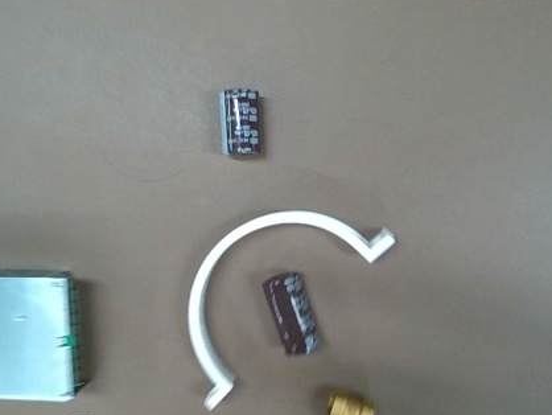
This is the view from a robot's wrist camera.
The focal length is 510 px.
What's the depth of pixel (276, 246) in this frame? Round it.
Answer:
41 cm
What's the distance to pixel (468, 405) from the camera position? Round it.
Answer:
41 cm
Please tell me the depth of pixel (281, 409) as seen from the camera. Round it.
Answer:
42 cm
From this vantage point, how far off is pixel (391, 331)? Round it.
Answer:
41 cm
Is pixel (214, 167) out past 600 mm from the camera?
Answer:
No
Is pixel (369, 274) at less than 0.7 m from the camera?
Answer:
Yes
